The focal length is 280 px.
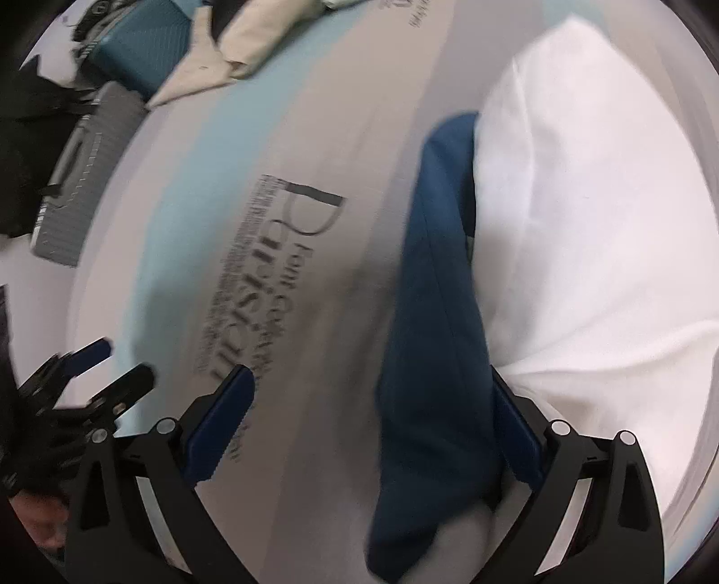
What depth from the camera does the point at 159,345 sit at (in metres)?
0.210

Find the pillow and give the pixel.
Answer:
[584,224]

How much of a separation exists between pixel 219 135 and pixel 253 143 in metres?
0.063

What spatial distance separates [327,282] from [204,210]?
6.06 inches

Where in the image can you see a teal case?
(139,49)

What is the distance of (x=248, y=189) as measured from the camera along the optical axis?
0.719 ft

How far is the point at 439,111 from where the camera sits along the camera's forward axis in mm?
197

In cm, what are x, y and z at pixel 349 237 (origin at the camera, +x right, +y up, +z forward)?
(-1.2, 3.8, 19.2)

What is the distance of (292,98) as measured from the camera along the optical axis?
228 mm

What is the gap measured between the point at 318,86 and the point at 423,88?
4.27 inches

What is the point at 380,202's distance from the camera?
0.191 m

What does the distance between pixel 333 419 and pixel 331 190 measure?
0.552 feet

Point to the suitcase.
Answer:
(85, 189)

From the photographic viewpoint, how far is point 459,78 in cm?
19.9

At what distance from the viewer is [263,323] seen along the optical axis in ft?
0.633

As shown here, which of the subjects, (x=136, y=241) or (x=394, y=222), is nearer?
(x=394, y=222)

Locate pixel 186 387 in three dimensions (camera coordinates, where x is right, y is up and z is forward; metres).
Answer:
(-0.161, -0.086, 0.196)

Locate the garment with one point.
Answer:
[431, 337]

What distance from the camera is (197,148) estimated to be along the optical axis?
0.803ft

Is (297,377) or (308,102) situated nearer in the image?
(297,377)
